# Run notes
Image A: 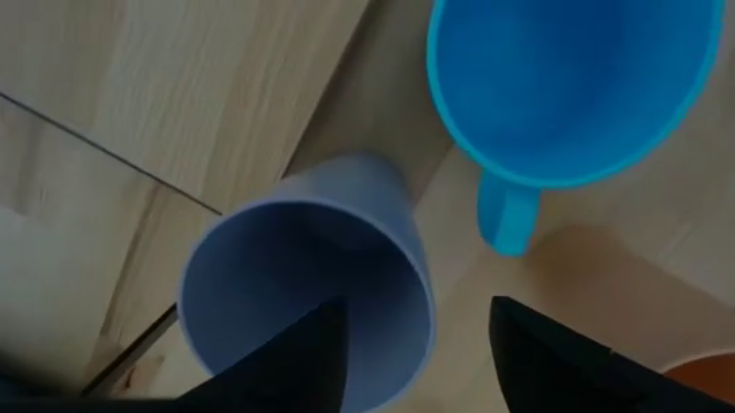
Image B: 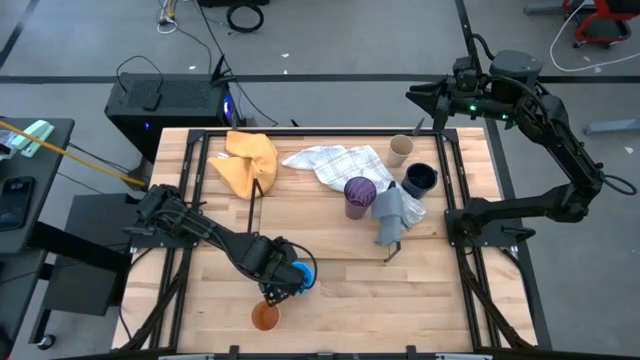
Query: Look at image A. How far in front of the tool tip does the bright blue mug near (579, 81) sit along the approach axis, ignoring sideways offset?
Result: About 13 centimetres.
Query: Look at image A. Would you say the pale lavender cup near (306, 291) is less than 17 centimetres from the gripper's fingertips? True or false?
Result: True.
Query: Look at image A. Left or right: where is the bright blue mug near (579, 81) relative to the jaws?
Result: Right.
